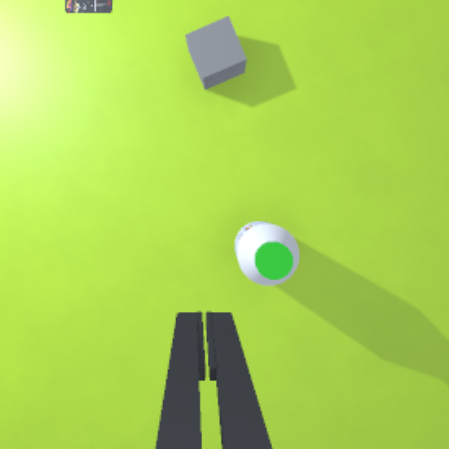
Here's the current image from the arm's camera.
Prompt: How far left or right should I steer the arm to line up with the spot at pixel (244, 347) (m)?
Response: right: 0.059 meters

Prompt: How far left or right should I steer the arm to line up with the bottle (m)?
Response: right: 0.060 meters

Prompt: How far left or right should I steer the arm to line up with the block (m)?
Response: right: 0.027 meters

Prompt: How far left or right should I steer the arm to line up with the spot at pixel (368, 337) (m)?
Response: right: 0.196 meters

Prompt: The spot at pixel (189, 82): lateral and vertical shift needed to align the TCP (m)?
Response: left: 0.001 meters, then up: 0.035 meters

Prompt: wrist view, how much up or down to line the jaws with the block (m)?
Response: up: 0.067 meters

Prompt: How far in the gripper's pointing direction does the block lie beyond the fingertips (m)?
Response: 0.391 meters

